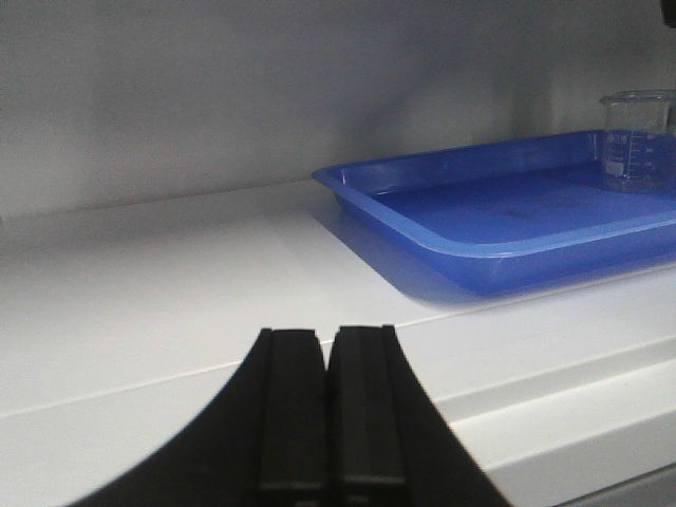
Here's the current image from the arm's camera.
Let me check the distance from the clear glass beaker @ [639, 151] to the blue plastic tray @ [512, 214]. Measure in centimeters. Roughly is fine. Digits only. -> 12
